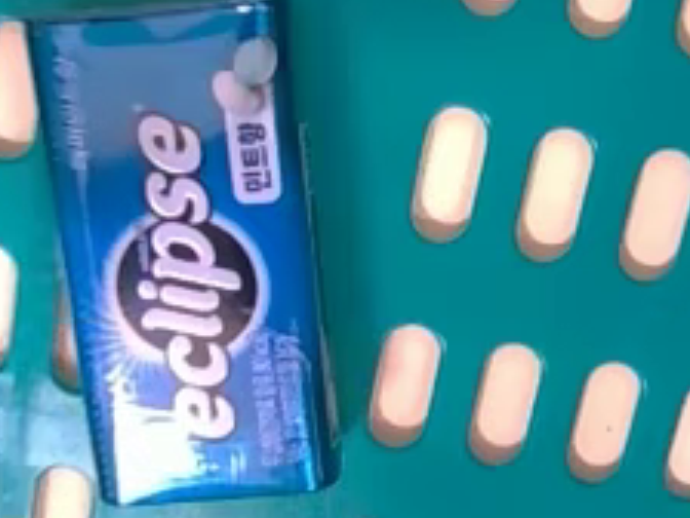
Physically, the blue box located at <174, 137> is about 7.4 cm in length.
